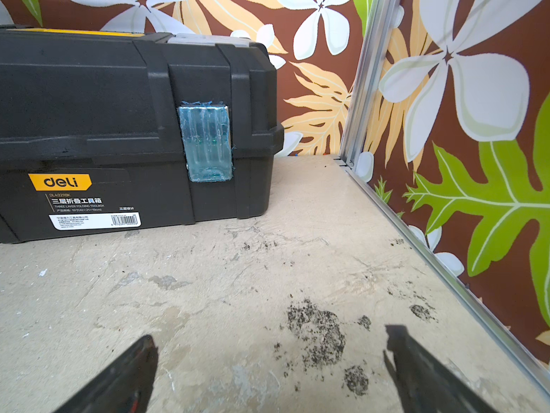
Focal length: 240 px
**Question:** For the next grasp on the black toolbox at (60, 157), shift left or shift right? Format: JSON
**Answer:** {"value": "left"}

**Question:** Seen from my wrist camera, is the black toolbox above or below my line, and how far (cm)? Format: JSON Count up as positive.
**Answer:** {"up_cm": 3.3}

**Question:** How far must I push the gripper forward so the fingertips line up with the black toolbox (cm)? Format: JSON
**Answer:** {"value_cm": 15.0}

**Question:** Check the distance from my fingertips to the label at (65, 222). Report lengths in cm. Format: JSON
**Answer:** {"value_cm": 28.7}

